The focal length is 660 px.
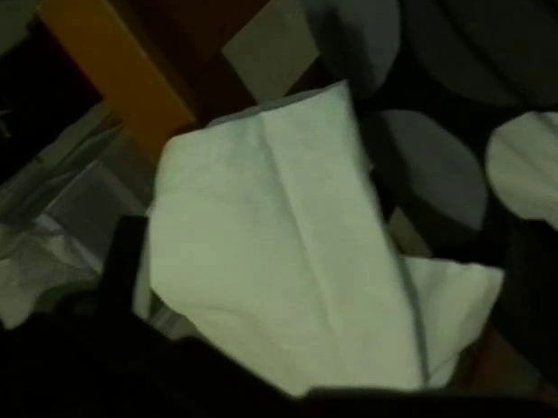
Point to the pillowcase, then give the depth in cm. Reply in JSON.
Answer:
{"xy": [280, 246], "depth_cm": 38.8}

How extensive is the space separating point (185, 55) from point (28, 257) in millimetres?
1162

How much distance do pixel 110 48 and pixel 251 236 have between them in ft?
0.452

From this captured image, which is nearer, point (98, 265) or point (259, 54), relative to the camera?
point (259, 54)

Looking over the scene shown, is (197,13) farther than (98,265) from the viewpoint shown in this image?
No

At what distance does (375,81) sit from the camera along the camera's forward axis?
0.445m

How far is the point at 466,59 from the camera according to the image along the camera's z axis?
0.394 meters

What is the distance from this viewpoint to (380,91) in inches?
17.54

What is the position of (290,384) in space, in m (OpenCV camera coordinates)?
(0.006, 0.115, 0.451)

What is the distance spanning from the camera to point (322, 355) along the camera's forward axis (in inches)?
16.44

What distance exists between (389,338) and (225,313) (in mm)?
101

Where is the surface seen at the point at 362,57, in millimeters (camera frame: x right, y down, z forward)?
(55, -101, 443)

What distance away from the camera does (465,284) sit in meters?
0.421

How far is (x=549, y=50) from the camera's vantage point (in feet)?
1.187

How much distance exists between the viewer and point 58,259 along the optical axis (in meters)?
1.467

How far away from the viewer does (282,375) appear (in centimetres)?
45.3

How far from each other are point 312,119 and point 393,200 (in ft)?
0.535

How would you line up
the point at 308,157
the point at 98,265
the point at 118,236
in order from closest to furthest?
the point at 118,236, the point at 308,157, the point at 98,265
